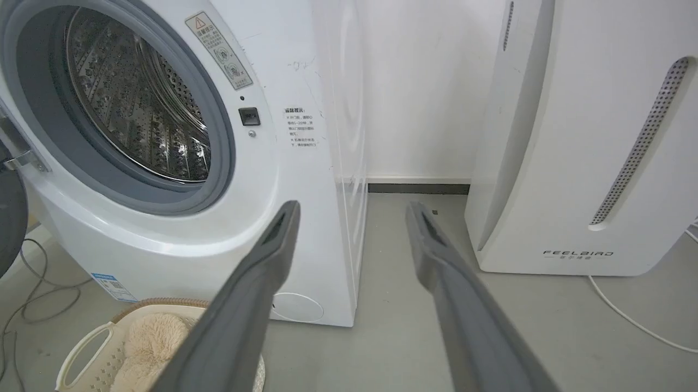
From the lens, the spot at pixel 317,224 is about 0.388 meters away.
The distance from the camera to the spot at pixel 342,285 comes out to 0.471 meters.
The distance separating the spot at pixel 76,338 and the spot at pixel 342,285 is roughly 0.694 meters.
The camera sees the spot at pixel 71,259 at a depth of 0.842 meters.
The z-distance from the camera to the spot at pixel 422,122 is 0.807 meters.
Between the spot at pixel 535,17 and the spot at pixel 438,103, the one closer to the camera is the spot at pixel 535,17.
